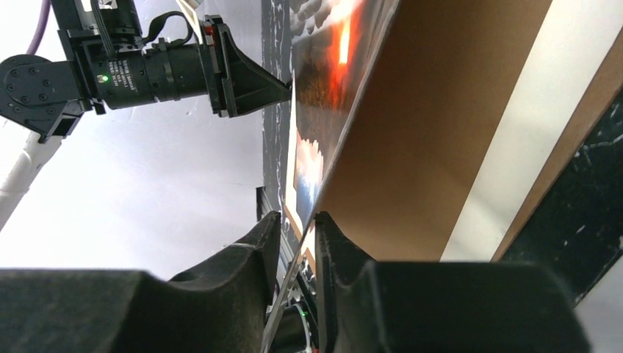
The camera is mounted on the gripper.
Question: Camera distance of the white strip at (580, 29) in centimeters?
Answer: Around 10.8cm.

Question: how much left or right till im lined up with the white strip at (580, 29)
Report lengths in centimeters.
Answer: Right by 10.0cm.

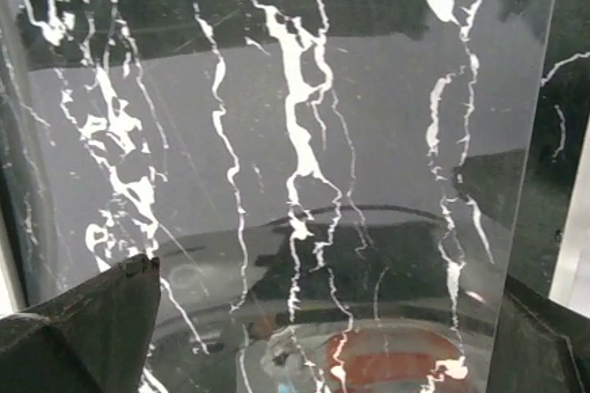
Question: Camera distance of the pane at (252, 41) in centimeters?
Answer: Around 21.1cm.

Question: how much left or right till im lined up with the pane at (252, 41)
Report lengths in centimeters.
Answer: Left by 2.1cm.

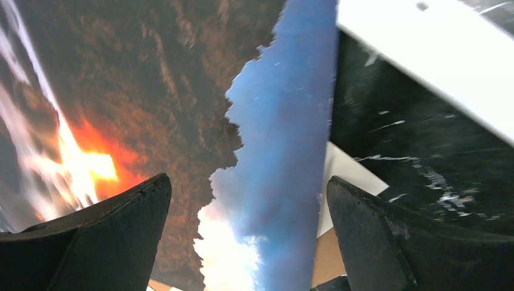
Question: Camera distance of the white strip at (445, 45) in centimeters?
Answer: Around 8.6cm.

Question: how much left or right till im lined up with the white strip at (445, 45)
Report lengths in centimeters.
Answer: Right by 6.6cm.

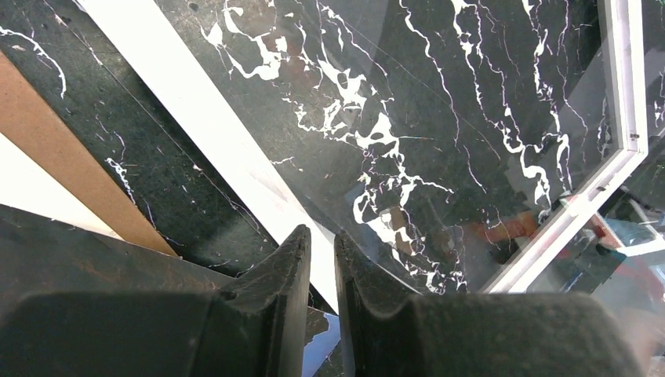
Question: Camera distance of the white strip at (130, 20) in centimeters?
Answer: Around 12.8cm.

Question: how much left or right till im lined up with the white strip at (130, 20)
Report lengths in centimeters.
Answer: Left by 7.2cm.

